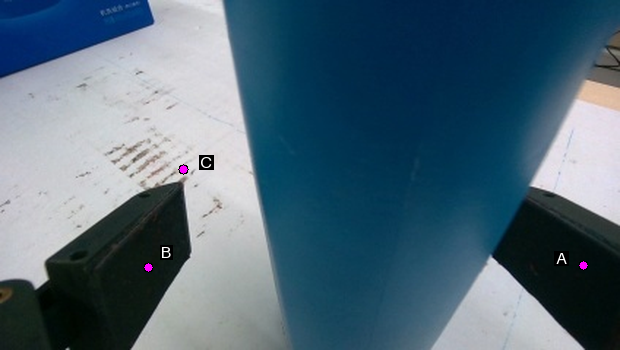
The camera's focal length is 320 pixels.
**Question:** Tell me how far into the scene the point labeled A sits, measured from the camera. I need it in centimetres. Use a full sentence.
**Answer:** The distance from the camera to the point labeled A is 6.5 centimeters.

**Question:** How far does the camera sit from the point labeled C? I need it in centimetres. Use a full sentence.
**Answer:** The point labeled C has a depth from the camera of 21.6 centimeters.

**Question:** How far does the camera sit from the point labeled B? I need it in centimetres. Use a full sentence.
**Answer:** From the viewpoint of this photo, the point labeled B is 7.2 centimeters away.

